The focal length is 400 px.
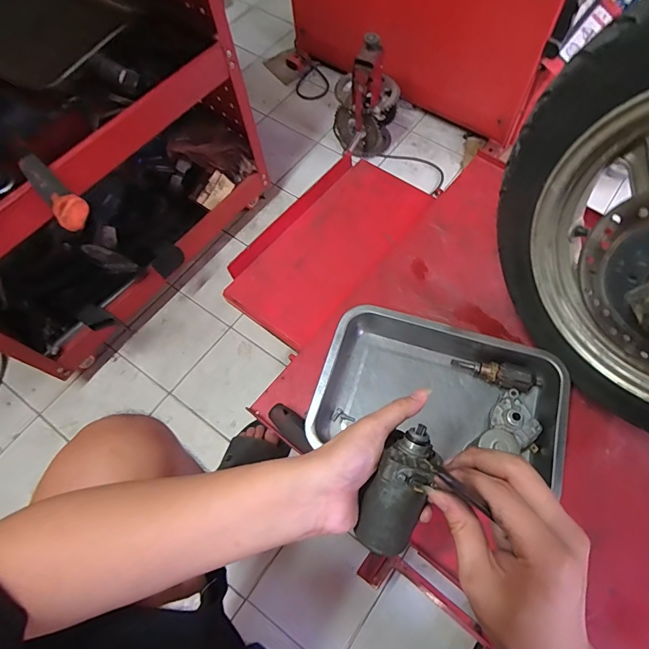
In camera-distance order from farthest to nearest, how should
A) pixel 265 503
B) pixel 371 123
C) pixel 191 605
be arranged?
pixel 371 123, pixel 191 605, pixel 265 503

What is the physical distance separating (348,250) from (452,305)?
18.9cm

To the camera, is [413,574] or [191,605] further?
[413,574]

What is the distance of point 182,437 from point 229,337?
0.24m

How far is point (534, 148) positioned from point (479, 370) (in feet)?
0.89

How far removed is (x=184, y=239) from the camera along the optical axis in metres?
0.97

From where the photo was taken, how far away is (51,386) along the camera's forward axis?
3.083 ft

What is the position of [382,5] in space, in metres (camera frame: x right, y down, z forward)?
(0.156, -0.824, 1.070)

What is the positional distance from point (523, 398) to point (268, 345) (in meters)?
0.58

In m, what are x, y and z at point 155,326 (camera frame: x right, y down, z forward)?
(-0.393, 0.007, 0.993)

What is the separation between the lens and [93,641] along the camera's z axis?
30.3 cm

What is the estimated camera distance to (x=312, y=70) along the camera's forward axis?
136.1 cm

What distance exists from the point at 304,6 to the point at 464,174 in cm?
94.0

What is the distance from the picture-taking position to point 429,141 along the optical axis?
3.880 feet

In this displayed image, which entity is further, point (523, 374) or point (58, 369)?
point (58, 369)

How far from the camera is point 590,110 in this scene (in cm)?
34.2

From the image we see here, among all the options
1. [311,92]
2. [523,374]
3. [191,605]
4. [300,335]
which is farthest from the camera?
[311,92]

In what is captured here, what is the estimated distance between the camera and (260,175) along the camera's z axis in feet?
3.43

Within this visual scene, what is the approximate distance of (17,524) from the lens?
29.2 centimetres

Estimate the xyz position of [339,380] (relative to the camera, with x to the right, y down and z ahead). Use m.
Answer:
(0.024, 0.078, 0.547)

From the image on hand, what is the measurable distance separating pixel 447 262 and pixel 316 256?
0.21 metres

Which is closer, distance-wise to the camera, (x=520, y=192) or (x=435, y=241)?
(x=520, y=192)

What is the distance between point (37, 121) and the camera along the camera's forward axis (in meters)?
0.76
